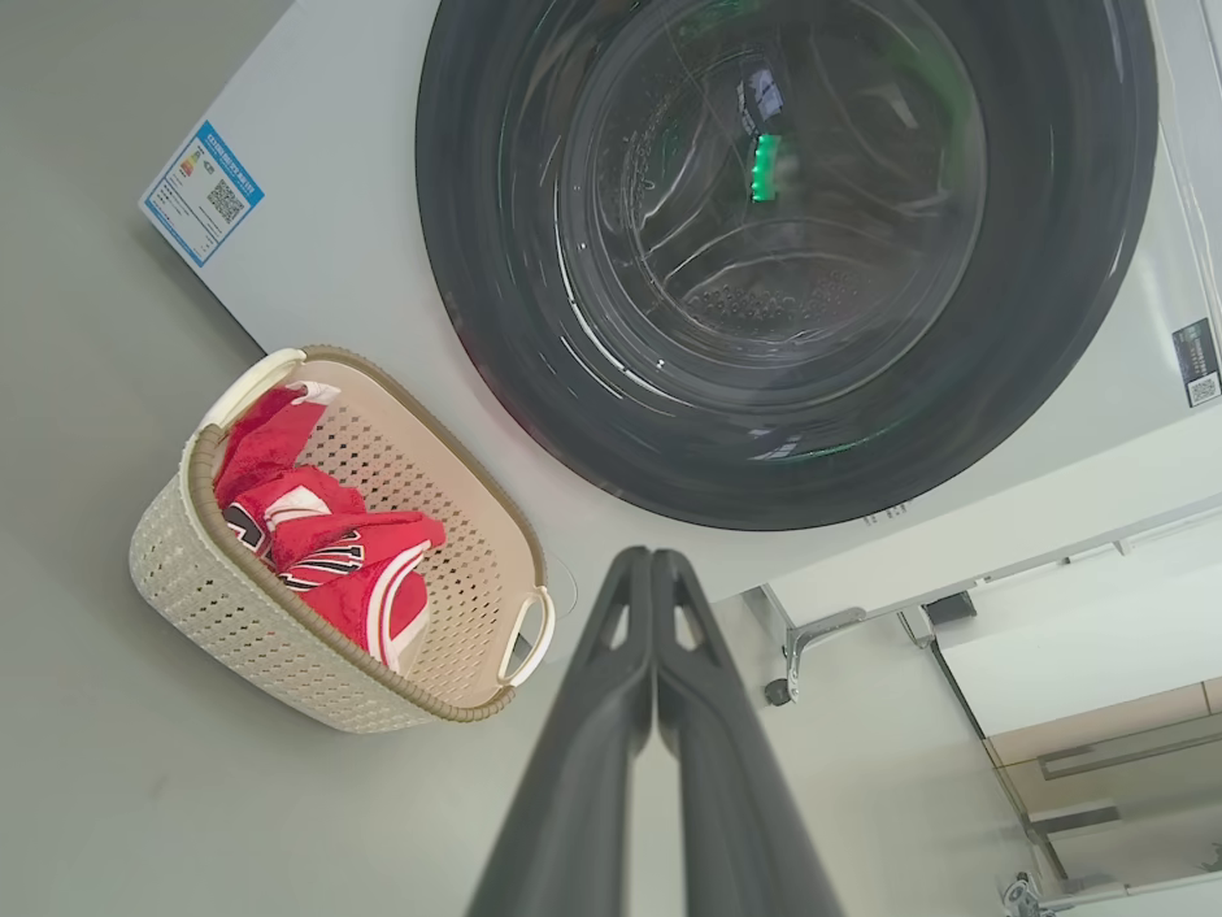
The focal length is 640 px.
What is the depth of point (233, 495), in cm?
44.5
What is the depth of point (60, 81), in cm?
48.7
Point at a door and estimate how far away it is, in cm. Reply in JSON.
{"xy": [783, 247], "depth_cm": 51.4}
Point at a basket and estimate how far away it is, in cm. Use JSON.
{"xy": [236, 609], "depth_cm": 39.7}
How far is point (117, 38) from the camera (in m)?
0.55
